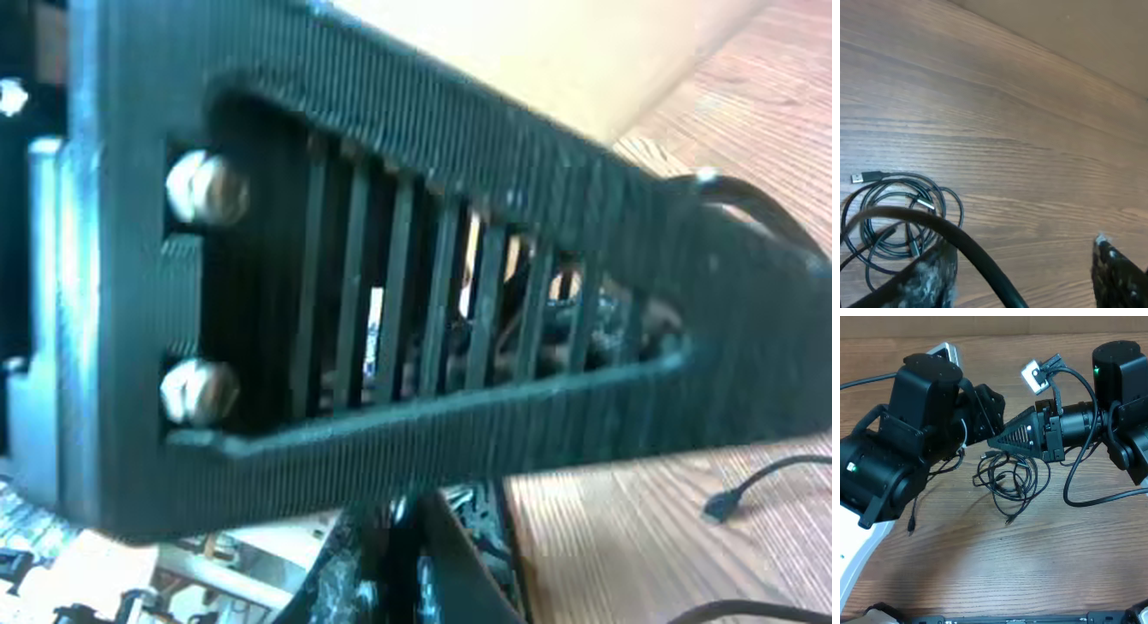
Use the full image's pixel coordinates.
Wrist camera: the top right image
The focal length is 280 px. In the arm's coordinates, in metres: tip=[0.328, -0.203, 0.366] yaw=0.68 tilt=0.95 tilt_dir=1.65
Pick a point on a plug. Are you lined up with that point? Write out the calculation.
Plug: at (861, 179)
Going straight down, the gripper lands at: (859, 236)
Error right in the picture ≈ -0.008 m
Error up in the picture ≈ 0.079 m
Picture right, in the arm's axes = (cos(yaw), sin(yaw)) = (cos(0.68), sin(0.68)) = (0.778, 0.629)
Picture up, in the arm's axes = (-sin(yaw), cos(yaw)) = (-0.629, 0.778)
Move = error right * picture right + error up * picture up = -0.008 * (0.778, 0.629) + 0.079 * (-0.629, 0.778) = (-0.056, 0.056) m
Goal = tip + move = (0.328, -0.203) + (-0.056, 0.056) = (0.272, -0.147) m
Distance to move = sqrt((-0.056)^2 + 0.056^2) = 0.079 m
Lined up (within 0.02 m)? 0.079 >= 0.02, so no
